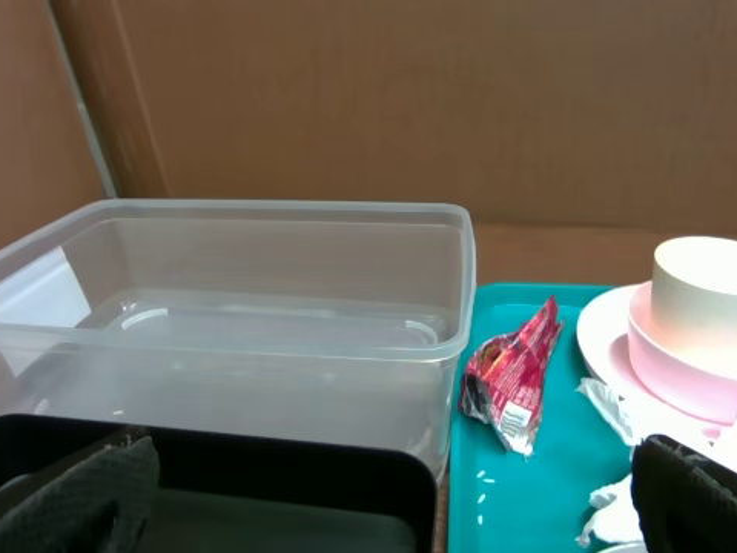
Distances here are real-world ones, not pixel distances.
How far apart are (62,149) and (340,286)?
460mm

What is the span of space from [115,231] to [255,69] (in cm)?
26.1

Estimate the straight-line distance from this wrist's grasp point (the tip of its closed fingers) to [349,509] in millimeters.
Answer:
201

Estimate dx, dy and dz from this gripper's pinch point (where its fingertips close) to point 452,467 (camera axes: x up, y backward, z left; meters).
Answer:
(-0.073, -0.180, -0.042)

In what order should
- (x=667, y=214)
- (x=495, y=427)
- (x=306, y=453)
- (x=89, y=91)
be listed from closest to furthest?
(x=306, y=453)
(x=495, y=427)
(x=667, y=214)
(x=89, y=91)

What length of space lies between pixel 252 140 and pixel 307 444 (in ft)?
1.515

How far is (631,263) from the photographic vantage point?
0.495m

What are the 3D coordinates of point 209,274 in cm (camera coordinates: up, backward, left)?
(0.2, -45.1, 14.0)

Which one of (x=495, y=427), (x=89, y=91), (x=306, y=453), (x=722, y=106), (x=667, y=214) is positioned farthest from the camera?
(x=89, y=91)

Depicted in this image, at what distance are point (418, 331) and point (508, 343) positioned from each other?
0.274 feet

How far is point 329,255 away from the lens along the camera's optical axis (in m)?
0.416

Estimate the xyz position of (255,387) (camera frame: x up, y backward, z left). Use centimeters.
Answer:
(-6.2, -28.1, 6.2)

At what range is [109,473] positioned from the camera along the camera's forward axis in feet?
0.271

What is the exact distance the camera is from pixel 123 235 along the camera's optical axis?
44.4cm

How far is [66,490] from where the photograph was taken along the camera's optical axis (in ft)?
0.238

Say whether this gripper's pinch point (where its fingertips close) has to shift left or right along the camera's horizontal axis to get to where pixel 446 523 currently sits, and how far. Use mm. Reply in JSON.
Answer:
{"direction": "right", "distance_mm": 36}

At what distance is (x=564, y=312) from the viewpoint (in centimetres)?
42.1

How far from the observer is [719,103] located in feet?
1.582

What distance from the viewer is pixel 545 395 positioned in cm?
33.5

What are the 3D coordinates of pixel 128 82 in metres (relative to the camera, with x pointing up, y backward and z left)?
(0.241, -0.633, 0.297)

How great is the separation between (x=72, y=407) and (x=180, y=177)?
1.373ft

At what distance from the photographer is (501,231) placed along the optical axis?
0.580 meters

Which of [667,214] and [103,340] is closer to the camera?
[103,340]

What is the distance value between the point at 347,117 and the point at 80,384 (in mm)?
400

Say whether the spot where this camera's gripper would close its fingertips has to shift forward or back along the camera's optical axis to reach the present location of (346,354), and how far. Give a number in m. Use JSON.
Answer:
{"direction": "forward", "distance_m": 0.143}

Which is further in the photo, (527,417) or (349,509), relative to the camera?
(527,417)

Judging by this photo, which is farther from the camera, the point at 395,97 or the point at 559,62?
the point at 395,97
